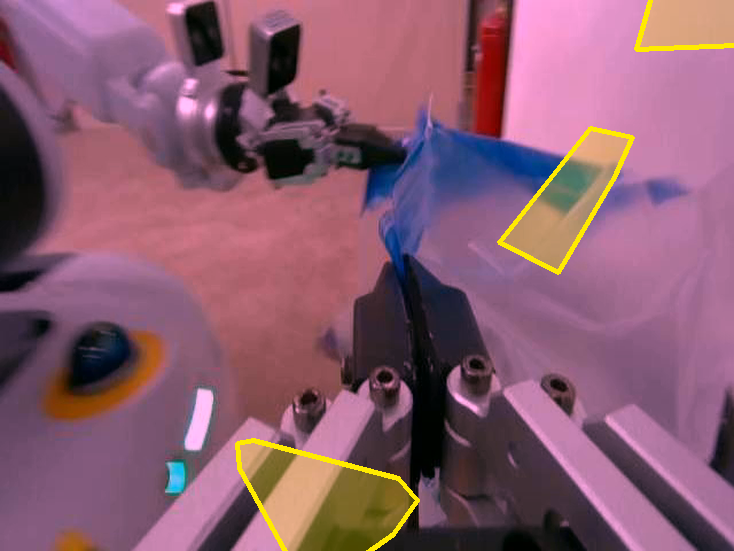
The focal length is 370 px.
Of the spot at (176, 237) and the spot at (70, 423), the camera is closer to the spot at (70, 423).
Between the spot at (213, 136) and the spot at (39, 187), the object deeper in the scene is the spot at (213, 136).
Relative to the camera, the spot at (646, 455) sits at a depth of 65 mm.
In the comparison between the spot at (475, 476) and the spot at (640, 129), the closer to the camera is the spot at (475, 476).
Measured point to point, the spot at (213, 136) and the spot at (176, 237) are 902 mm apart.
